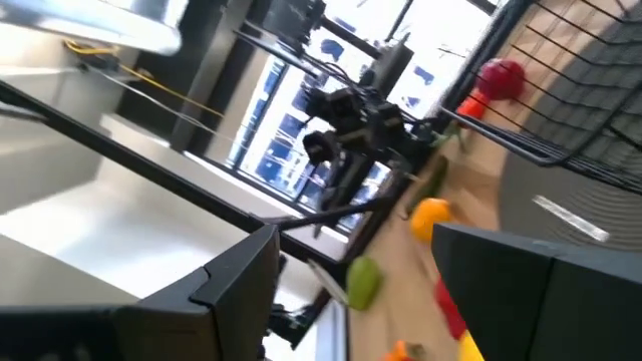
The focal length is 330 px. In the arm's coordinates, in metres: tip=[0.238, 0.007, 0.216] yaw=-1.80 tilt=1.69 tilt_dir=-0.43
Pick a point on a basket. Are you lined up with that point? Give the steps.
Basket: pixel (569, 125)
Spot straight below the gripper: below the picture
Offset right in the picture ~ 0.177 m
Offset up in the picture ~ 0.269 m
Picture right, in the arm's axes = (cos(yaw), sin(yaw)) = (cos(-1.80), sin(-1.80)) = (-0.227, -0.974)
Picture up, in the arm's axes = (-sin(yaw), cos(yaw)) = (0.974, -0.227)
Move = offset right * picture right + offset up * picture up = 0.177 * (-0.227, -0.974) + 0.269 * (0.974, -0.227) = (0.222, -0.233) m
New position = tip + move = (0.238, 0.007) + (0.222, -0.233) = (0.460, -0.226) m
Length of the move = sqrt(0.222**2 + (-0.233)**2) = 0.322 m
Lined up (within 0.02 m)? 0.322 >= 0.02, so no
